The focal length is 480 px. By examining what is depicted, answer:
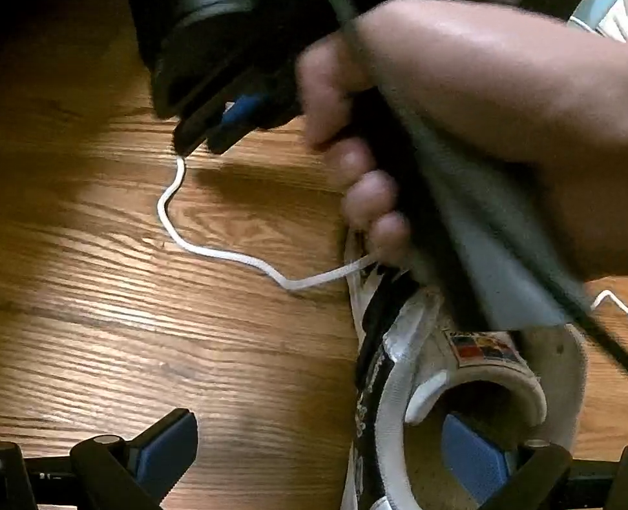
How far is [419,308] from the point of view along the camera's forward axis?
7.19 inches

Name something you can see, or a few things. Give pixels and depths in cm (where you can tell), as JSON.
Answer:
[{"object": "white lace", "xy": [223, 255]}, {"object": "wooden floor", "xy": [4, 281], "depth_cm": 24.9}, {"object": "shoe", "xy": [456, 384]}, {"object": "small multicoloured label", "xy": [482, 348], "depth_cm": 17.6}]

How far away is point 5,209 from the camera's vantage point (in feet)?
0.901

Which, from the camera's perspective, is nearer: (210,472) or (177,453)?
(177,453)

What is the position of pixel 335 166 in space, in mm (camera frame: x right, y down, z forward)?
(7, -30, 162)

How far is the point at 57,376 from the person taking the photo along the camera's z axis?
9.02 inches

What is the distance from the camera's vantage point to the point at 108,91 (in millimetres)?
349

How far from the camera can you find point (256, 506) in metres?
0.218

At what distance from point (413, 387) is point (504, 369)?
1.41 inches

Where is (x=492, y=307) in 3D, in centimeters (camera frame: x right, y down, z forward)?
(4.8, 1.4, 12.4)

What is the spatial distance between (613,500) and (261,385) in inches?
8.23

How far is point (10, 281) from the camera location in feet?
0.822

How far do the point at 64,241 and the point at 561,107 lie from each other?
0.904ft

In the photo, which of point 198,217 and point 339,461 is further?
point 198,217

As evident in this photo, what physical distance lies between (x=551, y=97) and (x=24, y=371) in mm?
268

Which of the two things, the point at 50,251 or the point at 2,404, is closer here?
the point at 2,404

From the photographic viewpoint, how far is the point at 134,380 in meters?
0.239

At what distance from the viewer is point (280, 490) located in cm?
22.5
